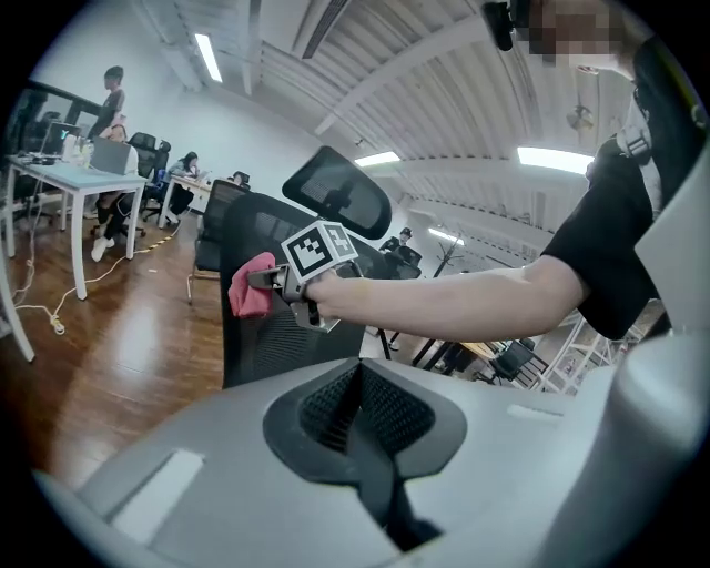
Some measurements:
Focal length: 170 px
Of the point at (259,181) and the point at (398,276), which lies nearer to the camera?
point at (398,276)
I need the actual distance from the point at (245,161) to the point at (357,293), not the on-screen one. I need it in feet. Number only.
12.9
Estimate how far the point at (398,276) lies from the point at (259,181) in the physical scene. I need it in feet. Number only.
10.7
